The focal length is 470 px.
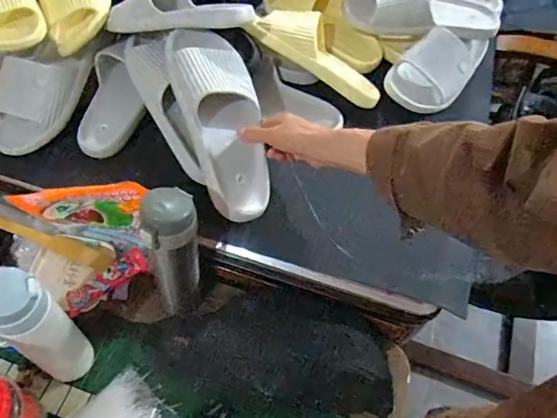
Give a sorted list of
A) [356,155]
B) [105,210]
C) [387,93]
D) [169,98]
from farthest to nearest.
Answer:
[387,93]
[169,98]
[105,210]
[356,155]

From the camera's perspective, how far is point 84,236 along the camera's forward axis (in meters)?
0.674

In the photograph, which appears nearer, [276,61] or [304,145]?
[304,145]

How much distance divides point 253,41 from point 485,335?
44.00 inches

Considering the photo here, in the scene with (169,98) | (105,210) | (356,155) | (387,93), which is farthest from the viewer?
(387,93)

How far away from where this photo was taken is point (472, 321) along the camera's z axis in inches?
55.30

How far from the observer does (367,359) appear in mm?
642

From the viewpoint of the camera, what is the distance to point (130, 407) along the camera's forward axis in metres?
0.578

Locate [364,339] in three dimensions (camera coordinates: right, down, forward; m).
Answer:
(0.117, 0.178, 0.648)

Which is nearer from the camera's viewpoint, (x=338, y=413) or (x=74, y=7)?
(x=338, y=413)

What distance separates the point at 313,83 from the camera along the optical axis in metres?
0.800

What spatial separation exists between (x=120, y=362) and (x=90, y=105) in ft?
1.291

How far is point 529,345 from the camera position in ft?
4.879

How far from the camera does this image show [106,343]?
2.151 ft

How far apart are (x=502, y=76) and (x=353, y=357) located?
2.847ft

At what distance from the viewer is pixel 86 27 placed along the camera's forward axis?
683 mm

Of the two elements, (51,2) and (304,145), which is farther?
(51,2)

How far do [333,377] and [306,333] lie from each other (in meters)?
0.067

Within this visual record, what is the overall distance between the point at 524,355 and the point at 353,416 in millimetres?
1104

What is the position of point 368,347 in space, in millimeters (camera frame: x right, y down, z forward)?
(121, 189, 646)

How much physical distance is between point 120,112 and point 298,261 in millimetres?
350

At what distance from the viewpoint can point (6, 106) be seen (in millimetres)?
692

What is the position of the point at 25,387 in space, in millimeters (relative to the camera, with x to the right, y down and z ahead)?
(-341, 240, 602)
